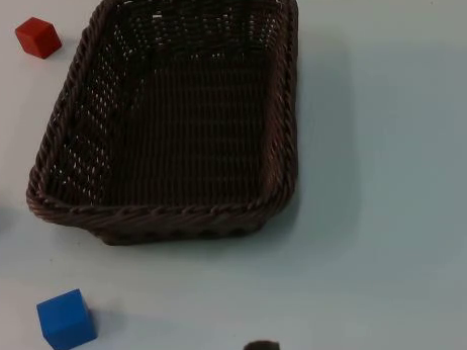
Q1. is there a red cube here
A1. yes

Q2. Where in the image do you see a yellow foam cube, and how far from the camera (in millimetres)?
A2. no yellow foam cube in view

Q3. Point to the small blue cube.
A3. [67, 322]

